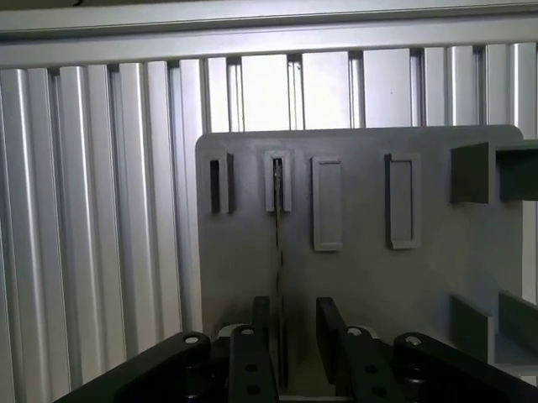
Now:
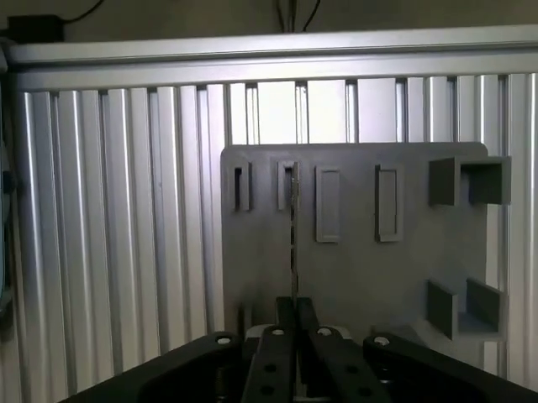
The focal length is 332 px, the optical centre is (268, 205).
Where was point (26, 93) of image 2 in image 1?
out of view
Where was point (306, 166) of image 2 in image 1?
[300, 157]
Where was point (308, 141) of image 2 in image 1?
[304, 127]
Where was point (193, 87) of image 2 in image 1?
[163, 63]
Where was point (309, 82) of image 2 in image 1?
[304, 56]
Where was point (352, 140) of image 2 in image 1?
[357, 125]
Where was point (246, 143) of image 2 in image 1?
[228, 130]
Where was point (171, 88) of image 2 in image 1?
[137, 65]
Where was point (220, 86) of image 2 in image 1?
[196, 62]
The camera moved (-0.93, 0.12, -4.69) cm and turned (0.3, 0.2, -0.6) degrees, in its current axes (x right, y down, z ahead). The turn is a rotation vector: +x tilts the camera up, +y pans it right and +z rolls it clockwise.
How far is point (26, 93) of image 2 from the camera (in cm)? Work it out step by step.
Match in image 1: out of view, so can't triangulate
Depth by eye ≈ 26.6 cm
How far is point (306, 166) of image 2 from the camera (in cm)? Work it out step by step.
Match in image 1: (300, 157)
Lens distortion: small
Without the rotation = (300, 157) rotated by (-0.3, -0.2, 0.6) degrees = (299, 159)
Parallax in x = 299 - 306 = -7 px, too small to triangulate
Depth by eye ≈ 25.6 cm
